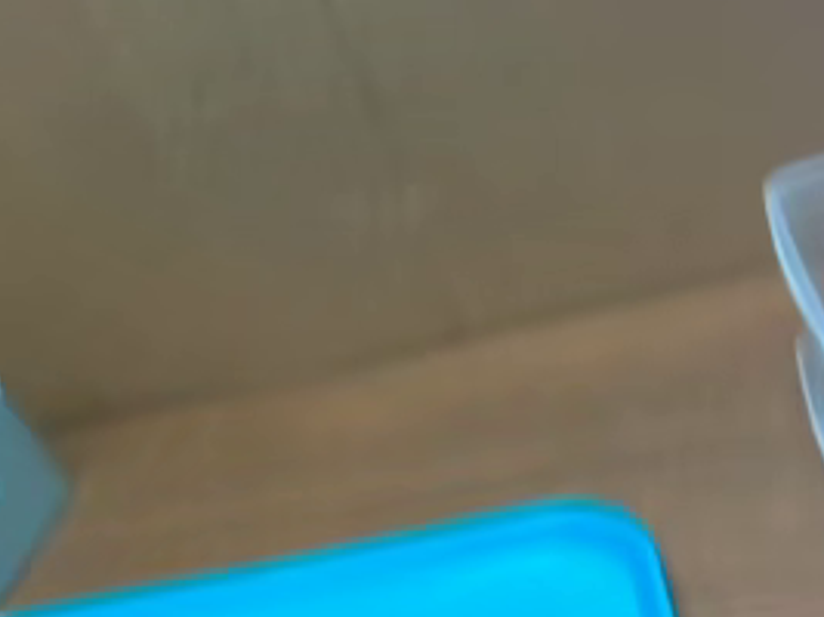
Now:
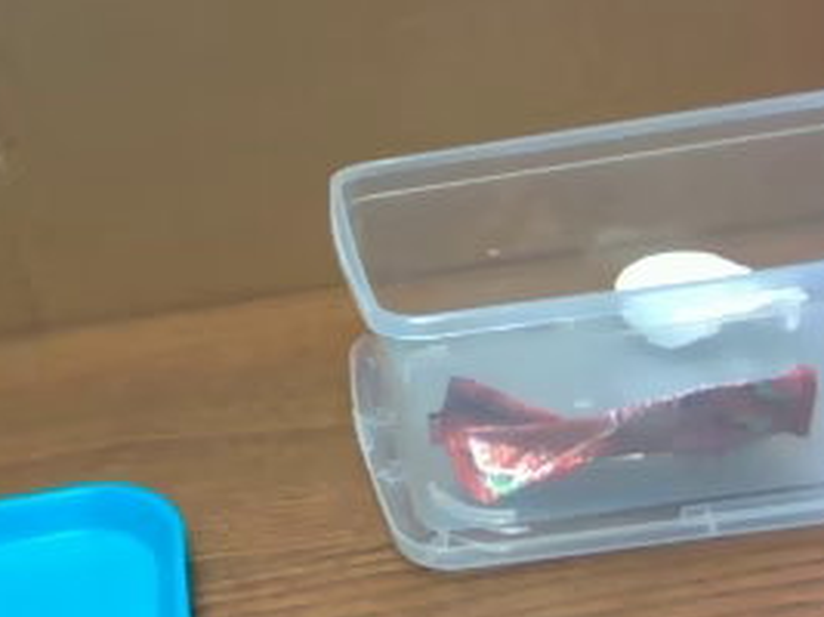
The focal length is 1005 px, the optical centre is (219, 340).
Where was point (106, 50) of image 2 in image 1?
[511, 84]
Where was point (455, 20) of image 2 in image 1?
out of view
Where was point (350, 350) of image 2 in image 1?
[794, 349]
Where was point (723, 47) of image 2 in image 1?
out of view
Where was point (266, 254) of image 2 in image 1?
[686, 249]
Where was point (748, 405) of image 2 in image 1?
out of view
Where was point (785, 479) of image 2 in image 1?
out of view
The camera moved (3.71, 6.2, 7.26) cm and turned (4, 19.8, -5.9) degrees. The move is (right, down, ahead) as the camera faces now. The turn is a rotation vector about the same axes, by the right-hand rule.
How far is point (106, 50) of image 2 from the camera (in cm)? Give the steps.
In image 1: (511, 84)
Lens distortion: small
With the camera's turn undone = (511, 84) rotated by (-4, -19.8, 5.9) degrees = (174, 179)
Disparity in y = 179 − 50 = 129 px
Pixels from centre = 179 − 340 = -161 px
Depth = (focal length × move down − pixels from centre × move ahead) ÷ disparity = (1005 × 6.2 − (-161) × 7.26) ÷ 129 = (6231 − (-1168.86)) ÷ 129 = 7399.86 ÷ 129 = 57.4 cm
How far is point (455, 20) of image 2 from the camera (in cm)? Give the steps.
In image 1: out of view, so can't triangulate
Depth by eye ≈ 55.9 cm
